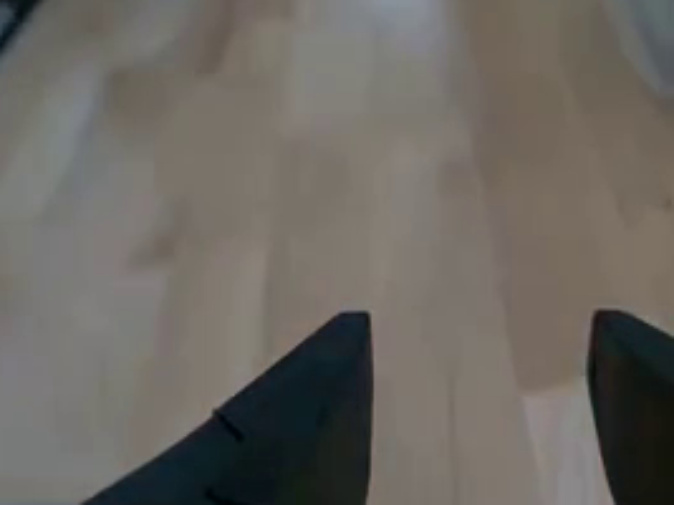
Q: how far away is point (306, 225) from point (82, 455)
Options: 6.1cm | 11.3cm | 3.3cm
A: 11.3cm
Q: How far is point (644, 390) from me, looking through this camera?
Options: 23.8cm | 8.5cm | 14.2cm
A: 8.5cm
Q: what depth is point (306, 225) at
Options: 15.7cm | 32.0cm | 65.5cm
A: 32.0cm
Q: i need the depth for point (29, 241)
Options: 4.2cm | 18.7cm | 39.5cm | 8.8cm
A: 39.5cm
